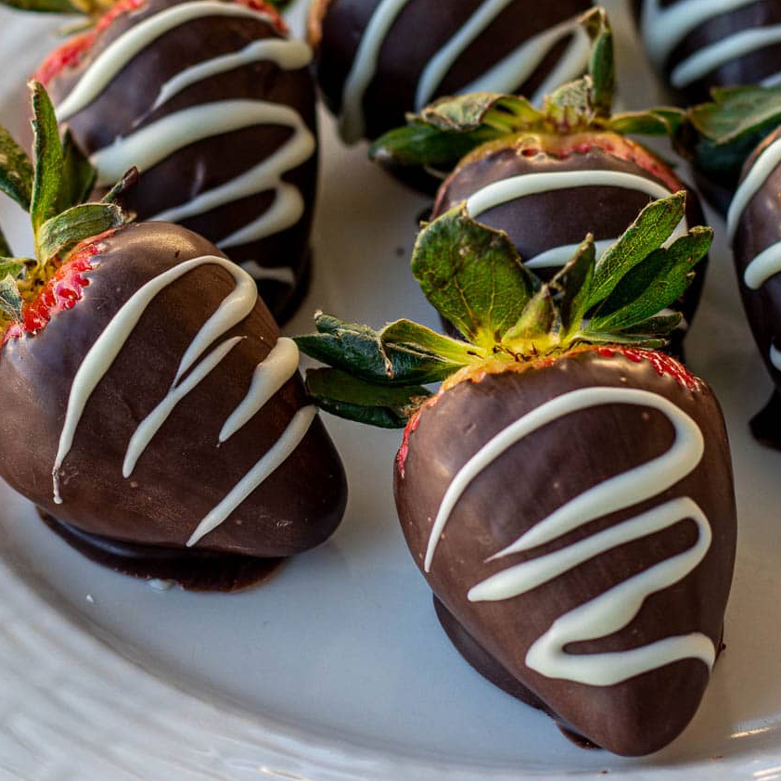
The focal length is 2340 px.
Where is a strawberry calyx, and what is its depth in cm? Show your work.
Location: (532, 122)
Edges: (369, 149), (676, 109)
Size in pixels = sqrt((676 - 369)**2 + (149 - 109)**2) = 310 px
Physical size ~ 3.4 cm
Distance from the camera = focal length * physical size / size in pixels = 2340 * 3.4 / 310 = 25.7 cm
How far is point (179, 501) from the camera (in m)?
0.236
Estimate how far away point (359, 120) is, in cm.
28.2
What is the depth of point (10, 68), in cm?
30.4
